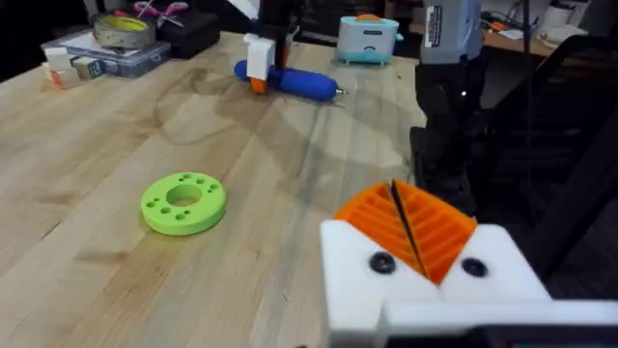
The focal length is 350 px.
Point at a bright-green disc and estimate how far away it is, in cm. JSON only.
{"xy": [183, 199], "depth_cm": 40.3}
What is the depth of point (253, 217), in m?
0.39
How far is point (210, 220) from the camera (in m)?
0.37
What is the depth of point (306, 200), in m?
0.42
